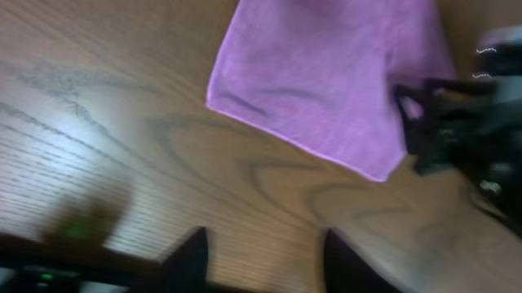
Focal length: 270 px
Laterally, the purple cloth at pixel column 316, row 56 lies away from the gripper tips by 0.062 m to the right.
The fingertips would come level with the purple cloth at pixel column 316, row 56 after a forward move of 0.252 m.
Going by the hand-eye camera, the hand must shift toward the purple cloth at pixel column 316, row 56 up.
